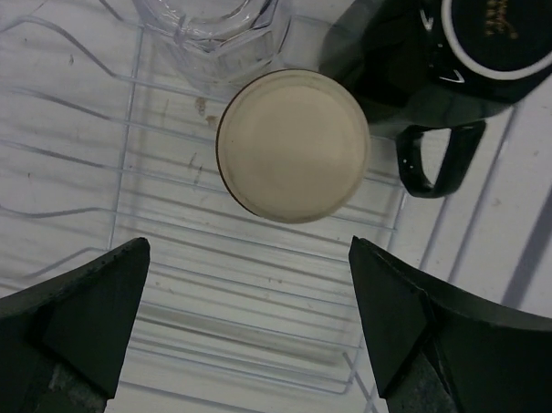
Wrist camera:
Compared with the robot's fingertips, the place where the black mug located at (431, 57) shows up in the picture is higher.
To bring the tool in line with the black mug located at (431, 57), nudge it right.
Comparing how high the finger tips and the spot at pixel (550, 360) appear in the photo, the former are higher.
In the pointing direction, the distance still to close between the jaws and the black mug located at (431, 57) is 0.036 m.
